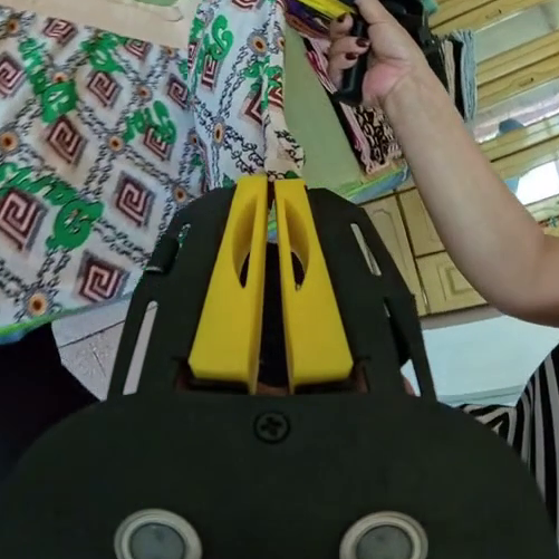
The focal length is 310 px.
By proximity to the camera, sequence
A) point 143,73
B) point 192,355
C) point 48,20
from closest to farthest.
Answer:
1. point 192,355
2. point 48,20
3. point 143,73

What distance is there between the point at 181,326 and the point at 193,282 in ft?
0.043

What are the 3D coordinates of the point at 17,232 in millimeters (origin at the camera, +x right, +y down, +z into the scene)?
(-230, -25, 220)

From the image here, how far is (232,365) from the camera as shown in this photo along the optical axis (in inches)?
2.78

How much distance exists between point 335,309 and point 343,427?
1.20 inches

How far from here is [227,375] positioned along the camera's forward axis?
7.0 centimetres

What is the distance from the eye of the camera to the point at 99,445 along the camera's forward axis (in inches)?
2.05

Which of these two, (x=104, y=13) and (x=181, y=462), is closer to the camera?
(x=181, y=462)

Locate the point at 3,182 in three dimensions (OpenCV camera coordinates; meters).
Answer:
(-0.248, -0.068, 0.208)

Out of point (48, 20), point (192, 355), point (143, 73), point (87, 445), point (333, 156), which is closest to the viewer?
point (87, 445)

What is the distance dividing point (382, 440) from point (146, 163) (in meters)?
0.367

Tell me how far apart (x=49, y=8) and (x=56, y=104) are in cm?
14.3

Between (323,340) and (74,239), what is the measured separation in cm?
28.3

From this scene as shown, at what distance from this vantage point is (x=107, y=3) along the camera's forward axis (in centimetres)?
27.5

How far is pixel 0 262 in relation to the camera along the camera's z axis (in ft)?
0.683

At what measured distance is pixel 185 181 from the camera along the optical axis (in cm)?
37.2

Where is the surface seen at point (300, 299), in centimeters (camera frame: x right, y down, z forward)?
(0.5, 0.5, 8.2)

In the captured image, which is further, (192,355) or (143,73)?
(143,73)

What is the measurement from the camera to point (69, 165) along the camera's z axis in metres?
0.260

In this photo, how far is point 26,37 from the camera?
204mm

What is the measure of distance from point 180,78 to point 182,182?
173 mm

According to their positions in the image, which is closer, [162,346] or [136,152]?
[162,346]

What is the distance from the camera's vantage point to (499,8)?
3.241 ft
